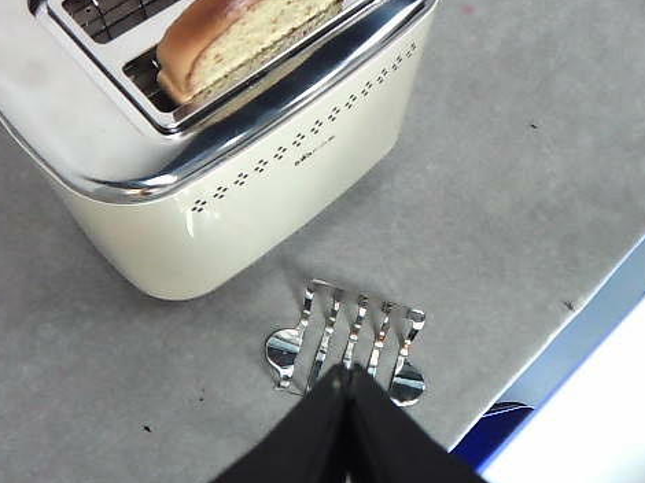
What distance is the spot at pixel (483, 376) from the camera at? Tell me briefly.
In this image, the depth of the spot at pixel (483, 376) is roughly 17.6 in.
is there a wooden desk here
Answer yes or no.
No.
